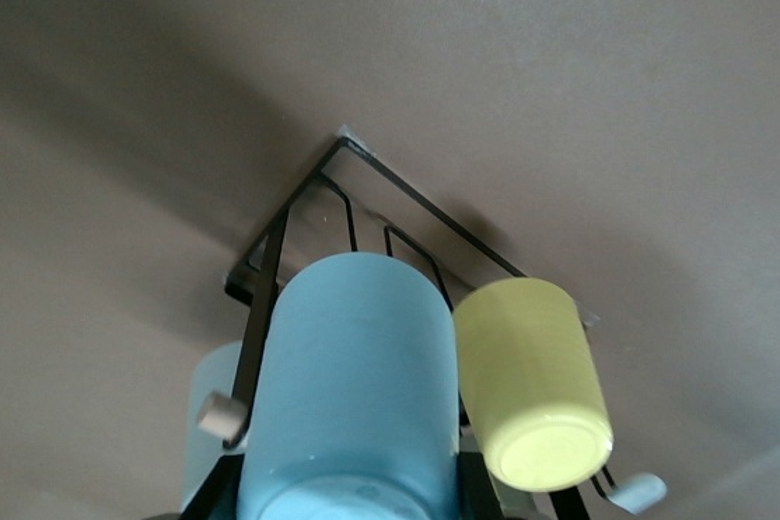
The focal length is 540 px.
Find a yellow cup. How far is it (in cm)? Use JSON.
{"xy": [534, 381], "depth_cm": 24.5}
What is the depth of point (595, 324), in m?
0.417
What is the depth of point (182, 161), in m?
0.322
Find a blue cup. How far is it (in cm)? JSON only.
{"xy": [350, 421], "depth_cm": 13.1}
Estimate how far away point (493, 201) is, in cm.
35.2
